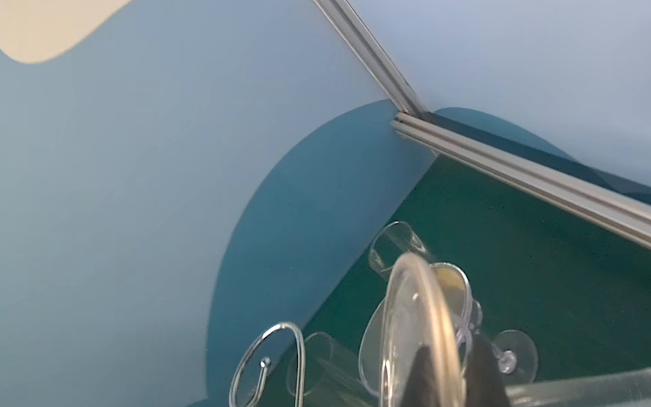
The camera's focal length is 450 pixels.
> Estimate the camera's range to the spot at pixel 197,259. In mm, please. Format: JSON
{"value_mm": 810}
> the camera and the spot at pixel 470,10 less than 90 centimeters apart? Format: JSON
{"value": true}
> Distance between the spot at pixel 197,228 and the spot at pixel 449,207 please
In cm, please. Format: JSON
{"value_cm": 40}
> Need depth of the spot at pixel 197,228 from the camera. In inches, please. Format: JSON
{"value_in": 31}
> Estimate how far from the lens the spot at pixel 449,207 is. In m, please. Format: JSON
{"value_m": 0.75}
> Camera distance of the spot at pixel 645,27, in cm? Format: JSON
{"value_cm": 28}
